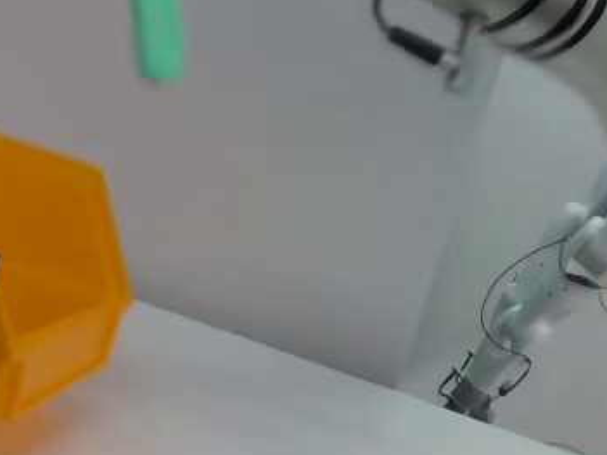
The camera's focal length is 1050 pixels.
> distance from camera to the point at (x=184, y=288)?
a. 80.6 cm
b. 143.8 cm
a
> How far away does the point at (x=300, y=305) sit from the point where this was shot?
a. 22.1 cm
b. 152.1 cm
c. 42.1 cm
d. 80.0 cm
d
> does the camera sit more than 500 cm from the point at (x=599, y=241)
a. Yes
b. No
b
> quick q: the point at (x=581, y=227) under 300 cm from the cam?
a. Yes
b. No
a
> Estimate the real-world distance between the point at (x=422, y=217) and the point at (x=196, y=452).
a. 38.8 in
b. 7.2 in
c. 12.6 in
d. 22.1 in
c
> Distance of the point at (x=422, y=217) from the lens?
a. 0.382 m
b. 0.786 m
b
